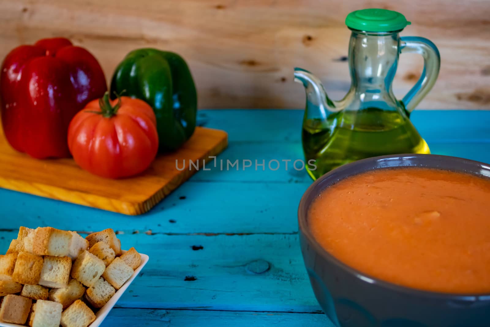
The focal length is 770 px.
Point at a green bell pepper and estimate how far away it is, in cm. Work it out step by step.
Position in the image: (160, 91)
Endpoints: (133, 50), (190, 137)
Size in pixels = sqrt((190 - 133)^2 + (137 - 50)^2) = 104 px
Physical size ≈ 10.7 cm
Depth = focal length * physical size / size in pixels = 770 * 10.7 / 104 = 79.2 cm
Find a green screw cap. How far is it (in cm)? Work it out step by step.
Position in the image: (376, 20)
Endpoints: (345, 19), (411, 23)
Size in pixels = sqrt((411 - 345)^2 + (23 - 19)^2) = 66 px
Physical size ≈ 5.7 cm
Depth = focal length * physical size / size in pixels = 770 * 5.7 / 66 = 66.5 cm
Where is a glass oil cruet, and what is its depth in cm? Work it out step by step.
Position in the image: (366, 95)
Endpoints: (316, 178), (406, 20)
Size in pixels = sqrt((406 - 316)^2 + (178 - 20)^2) = 182 px
Physical size ≈ 16.8 cm
Depth = focal length * physical size / size in pixels = 770 * 16.8 / 182 = 71.1 cm
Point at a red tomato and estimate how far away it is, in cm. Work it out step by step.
Position in the image: (114, 137)
Endpoints: (68, 142), (156, 132)
Size in pixels = sqrt((156 - 68)^2 + (142 - 132)^2) = 89 px
Physical size ≈ 8.5 cm
Depth = focal length * physical size / size in pixels = 770 * 8.5 / 89 = 73.5 cm
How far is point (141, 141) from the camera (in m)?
0.725
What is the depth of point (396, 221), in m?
0.525
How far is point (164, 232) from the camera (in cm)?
67.6
